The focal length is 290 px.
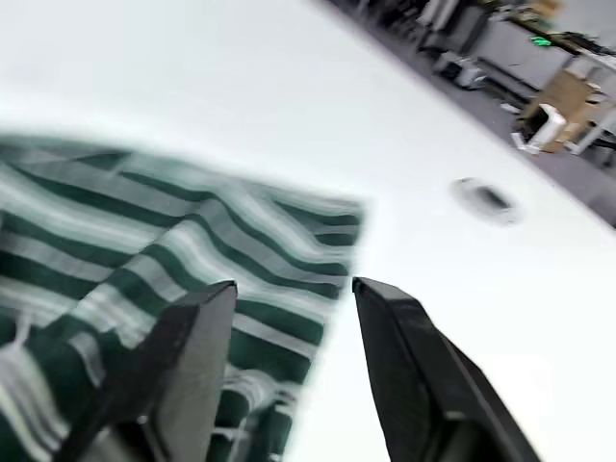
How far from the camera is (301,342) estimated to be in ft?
0.459

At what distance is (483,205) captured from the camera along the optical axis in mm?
276

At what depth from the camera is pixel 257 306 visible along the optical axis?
14.7 centimetres

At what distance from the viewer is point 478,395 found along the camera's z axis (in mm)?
57

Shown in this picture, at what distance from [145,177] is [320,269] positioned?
0.377ft

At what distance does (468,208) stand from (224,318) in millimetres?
256

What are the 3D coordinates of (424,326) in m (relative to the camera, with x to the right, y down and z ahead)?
(0.027, 0.018, 0.066)

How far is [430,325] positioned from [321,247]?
0.117 m

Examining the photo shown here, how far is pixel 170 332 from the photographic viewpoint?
0.213 ft

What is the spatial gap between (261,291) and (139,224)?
72 mm

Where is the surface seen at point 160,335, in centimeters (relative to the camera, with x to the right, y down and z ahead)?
(-3.2, 1.9, 6.4)

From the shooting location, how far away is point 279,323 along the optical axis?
144 mm

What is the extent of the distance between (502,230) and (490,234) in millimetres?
19

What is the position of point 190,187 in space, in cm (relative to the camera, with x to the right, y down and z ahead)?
(-7.0, -3.7, 17.5)

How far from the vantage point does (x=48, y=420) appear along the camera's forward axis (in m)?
0.090

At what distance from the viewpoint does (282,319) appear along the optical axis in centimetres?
14.5

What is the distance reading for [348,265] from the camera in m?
0.182
